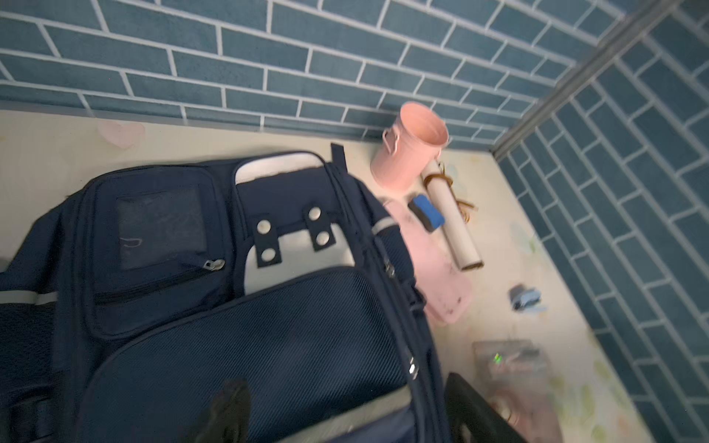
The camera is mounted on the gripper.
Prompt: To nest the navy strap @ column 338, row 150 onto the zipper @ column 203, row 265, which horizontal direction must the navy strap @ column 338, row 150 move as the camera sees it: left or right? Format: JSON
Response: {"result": "left"}

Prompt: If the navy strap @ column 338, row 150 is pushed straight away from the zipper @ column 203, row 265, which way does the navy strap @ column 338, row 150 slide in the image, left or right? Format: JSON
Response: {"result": "right"}

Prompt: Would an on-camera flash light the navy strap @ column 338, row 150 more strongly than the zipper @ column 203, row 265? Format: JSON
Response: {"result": "no"}

